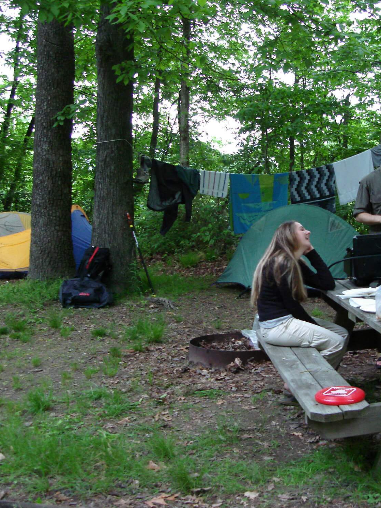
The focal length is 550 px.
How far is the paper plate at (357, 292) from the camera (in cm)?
357.2
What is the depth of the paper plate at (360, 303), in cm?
337.1
